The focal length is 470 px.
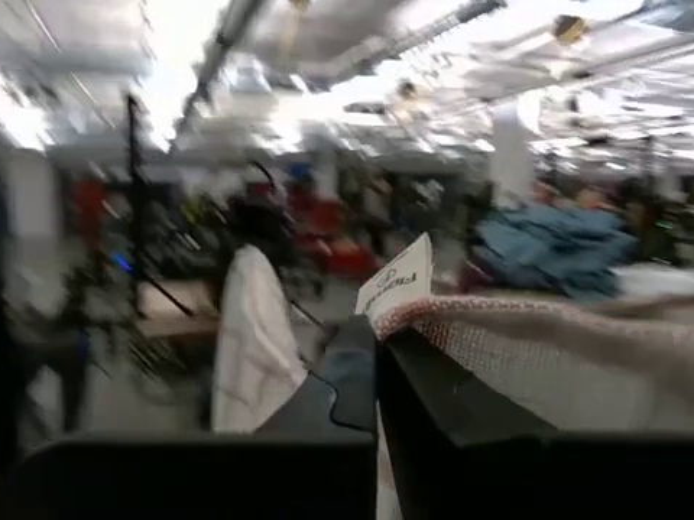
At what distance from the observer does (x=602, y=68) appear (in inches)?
182.65

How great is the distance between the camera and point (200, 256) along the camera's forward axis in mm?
535

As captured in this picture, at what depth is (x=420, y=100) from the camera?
5365 mm

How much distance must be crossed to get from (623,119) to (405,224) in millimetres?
2390

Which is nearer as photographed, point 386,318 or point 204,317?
point 386,318

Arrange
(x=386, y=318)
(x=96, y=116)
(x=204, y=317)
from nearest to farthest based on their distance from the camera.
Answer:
1. (x=386, y=318)
2. (x=204, y=317)
3. (x=96, y=116)

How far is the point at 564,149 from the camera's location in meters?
4.933

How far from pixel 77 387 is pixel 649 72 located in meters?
5.287

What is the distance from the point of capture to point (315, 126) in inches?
212.71

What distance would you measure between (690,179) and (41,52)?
6.514 m

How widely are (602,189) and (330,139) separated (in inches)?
114.91

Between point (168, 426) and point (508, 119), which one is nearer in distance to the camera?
point (168, 426)

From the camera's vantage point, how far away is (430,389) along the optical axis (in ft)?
0.233

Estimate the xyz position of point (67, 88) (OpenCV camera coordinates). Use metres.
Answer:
(-2.819, -1.726, 4.545)

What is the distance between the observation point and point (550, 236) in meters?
1.979

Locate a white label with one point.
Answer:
[396, 286]

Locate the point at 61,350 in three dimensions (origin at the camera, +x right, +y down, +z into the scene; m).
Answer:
(-1.257, 0.398, 1.991)

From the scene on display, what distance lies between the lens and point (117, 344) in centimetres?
213.5
